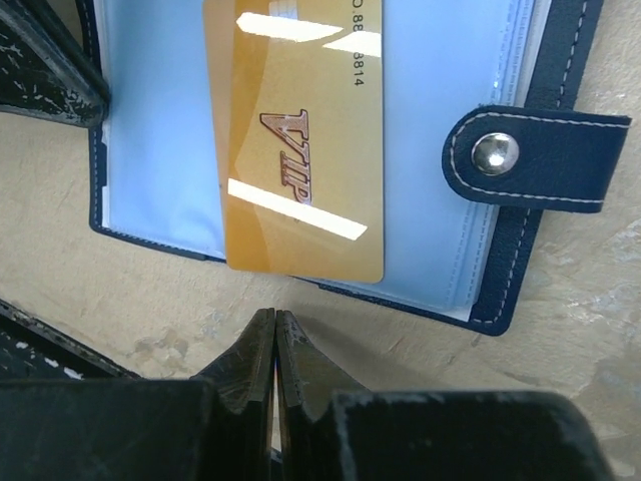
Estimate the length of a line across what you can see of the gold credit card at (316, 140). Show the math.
True span ≈ 5.3 cm
Endpoints: (216, 141), (382, 140)
Span in pixels = √((382 − 216)² + (141 − 140)²) = 166 px
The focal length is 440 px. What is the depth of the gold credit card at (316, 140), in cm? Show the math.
Depth = focal length × true span ÷ span in pixels = 440 × 5.3 ÷ 166 = 14.0 cm
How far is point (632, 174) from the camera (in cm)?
11.1
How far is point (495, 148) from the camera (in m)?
0.10
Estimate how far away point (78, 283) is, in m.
0.20
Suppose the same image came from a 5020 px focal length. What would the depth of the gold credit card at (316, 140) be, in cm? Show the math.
Depth = focal length × true span ÷ span in pixels = 5020 × 5.3 ÷ 166 = 160.3 cm
